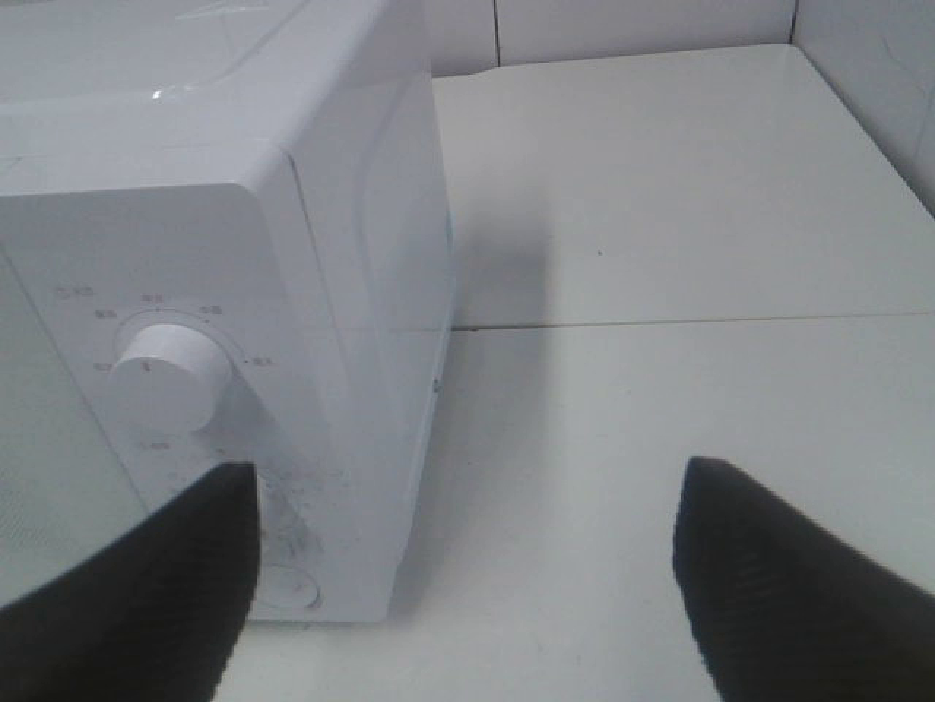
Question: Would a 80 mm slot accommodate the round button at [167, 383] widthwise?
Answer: Yes.

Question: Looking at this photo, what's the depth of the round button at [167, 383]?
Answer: The depth is 249 mm.

